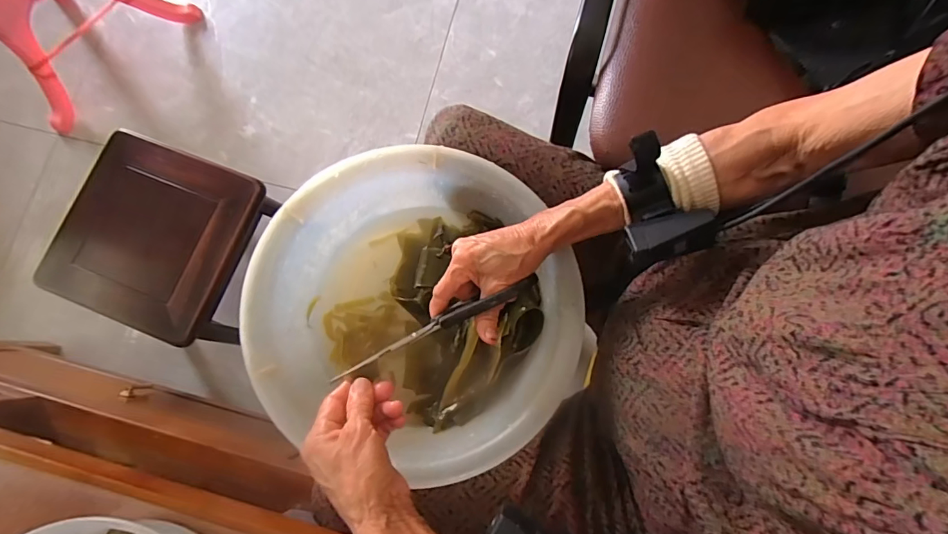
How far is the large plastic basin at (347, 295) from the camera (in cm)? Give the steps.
Edges: (240, 331), (590, 331)
True size ≈ 37.7 cm
Size in pixels = 590 - 240 = 350 px
Focal length ≈ 450 px
Distance from the camera = focal length * true size / size in pixels = 450 * 37.7 / 350 = 48.5 cm
